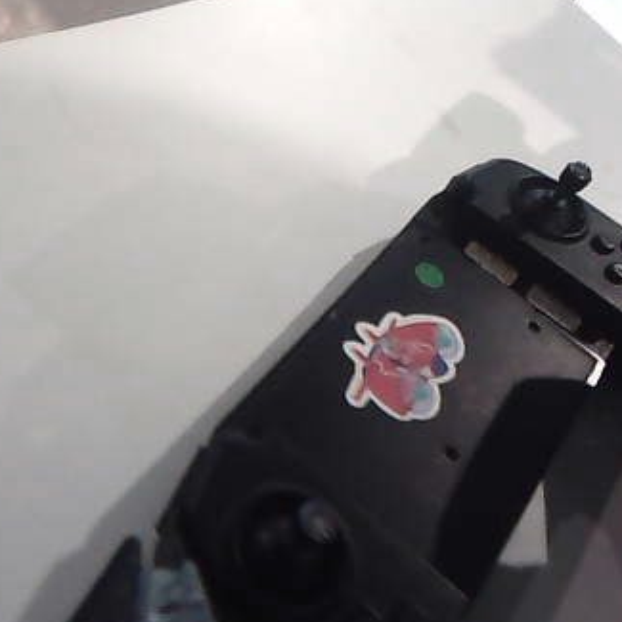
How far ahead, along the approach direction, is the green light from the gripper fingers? 0.206 m.
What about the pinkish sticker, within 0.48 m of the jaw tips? Yes.
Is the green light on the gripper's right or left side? Right.
